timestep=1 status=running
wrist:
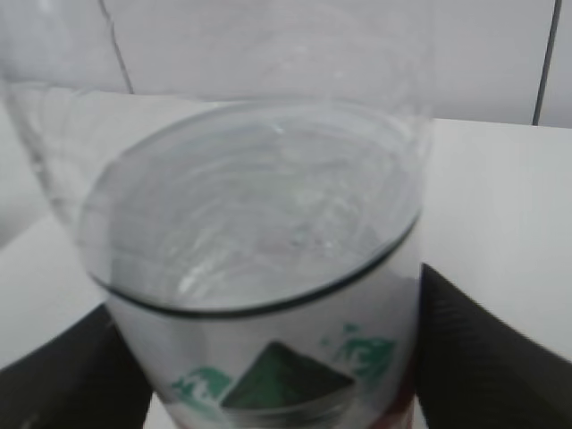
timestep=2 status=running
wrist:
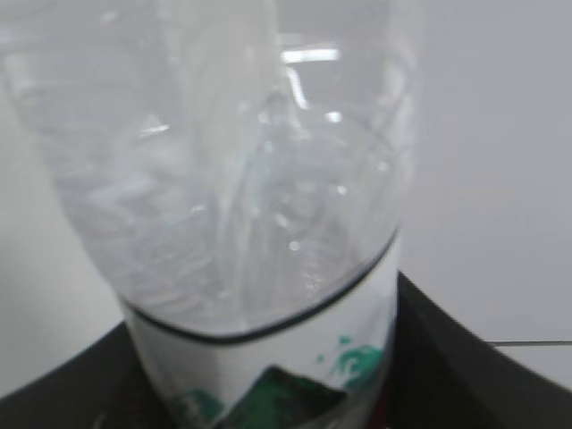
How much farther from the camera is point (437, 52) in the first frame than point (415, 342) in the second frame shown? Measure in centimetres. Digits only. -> 25.0
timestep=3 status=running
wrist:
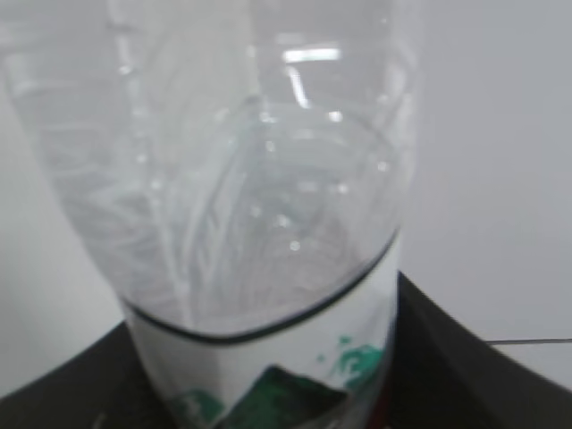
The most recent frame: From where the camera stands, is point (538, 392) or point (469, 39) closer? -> point (538, 392)
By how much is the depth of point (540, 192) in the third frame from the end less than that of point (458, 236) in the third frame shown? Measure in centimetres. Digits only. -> 9.2
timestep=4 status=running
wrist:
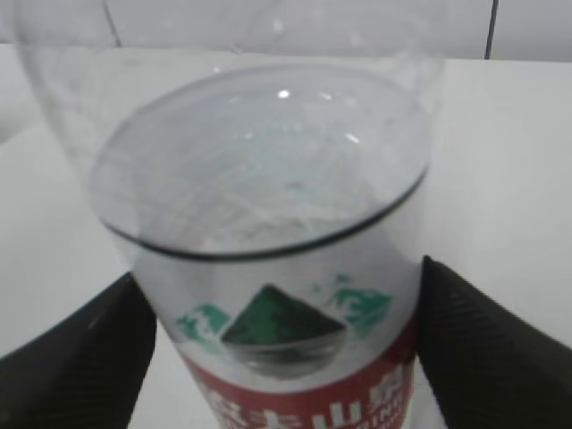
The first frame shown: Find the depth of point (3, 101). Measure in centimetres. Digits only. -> 48.1
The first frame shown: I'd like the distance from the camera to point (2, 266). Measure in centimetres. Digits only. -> 26.8
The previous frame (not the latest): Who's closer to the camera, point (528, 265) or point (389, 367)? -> point (389, 367)
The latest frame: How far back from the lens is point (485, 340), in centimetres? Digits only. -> 8.2
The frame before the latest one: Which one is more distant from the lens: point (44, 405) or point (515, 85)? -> point (515, 85)
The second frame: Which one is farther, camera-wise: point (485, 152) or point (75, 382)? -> point (485, 152)
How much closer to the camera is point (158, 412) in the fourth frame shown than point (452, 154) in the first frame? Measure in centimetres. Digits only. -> 12.7
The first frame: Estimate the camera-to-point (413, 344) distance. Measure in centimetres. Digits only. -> 10.7
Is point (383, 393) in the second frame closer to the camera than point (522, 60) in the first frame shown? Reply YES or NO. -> YES
